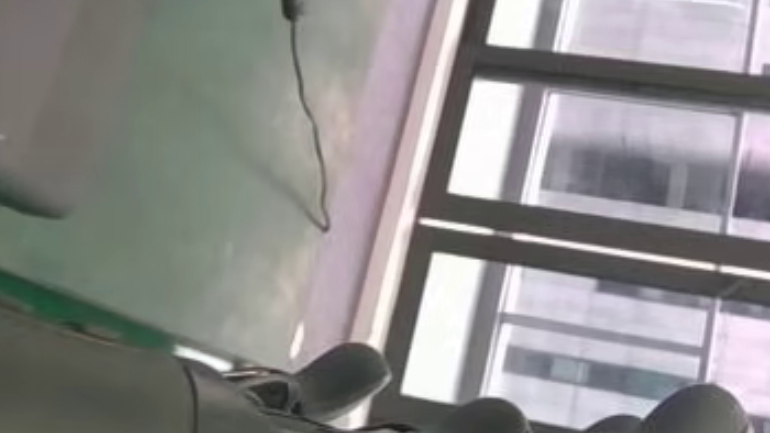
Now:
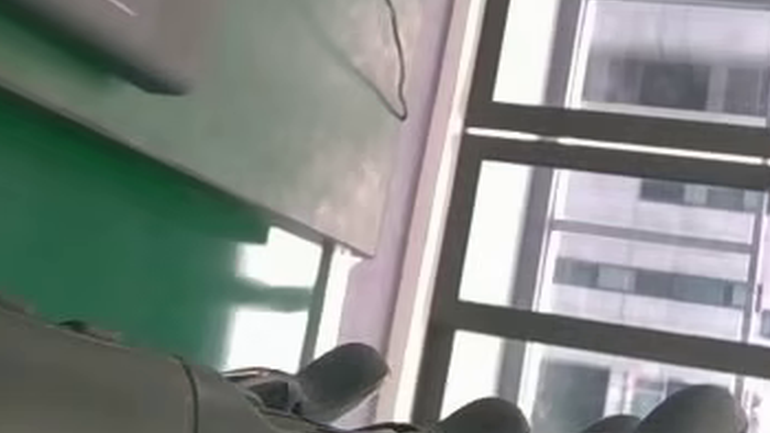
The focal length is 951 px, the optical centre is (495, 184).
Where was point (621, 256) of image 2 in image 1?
[574, 349]
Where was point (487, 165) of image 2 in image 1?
[437, 258]
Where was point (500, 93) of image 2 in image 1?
[455, 185]
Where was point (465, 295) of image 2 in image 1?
[407, 390]
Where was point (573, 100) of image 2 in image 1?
[531, 191]
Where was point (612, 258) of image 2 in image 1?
[565, 350]
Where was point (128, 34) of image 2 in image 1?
out of view
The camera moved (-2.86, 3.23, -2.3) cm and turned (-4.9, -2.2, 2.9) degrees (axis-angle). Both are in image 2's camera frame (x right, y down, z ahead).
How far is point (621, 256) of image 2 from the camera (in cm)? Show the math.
Same point in image 1: (574, 349)
Lens distortion: small
Without the rotation = (574, 349) rotated by (4.9, 2.2, -2.9) degrees = (616, 262)
Parallax in y = 262 − 256 = 6 px, too small to triangulate
Estimated depth ≈ 280.5 cm
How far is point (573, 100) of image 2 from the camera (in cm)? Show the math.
Same point in image 1: (531, 191)
Lens distortion: small
Without the rotation = (531, 191) rotated by (4.9, 2.2, -2.9) degrees = (566, 107)
Parallax in x = 566 − 573 = -7 px, too small to triangulate
Estimated depth ≈ 298.3 cm
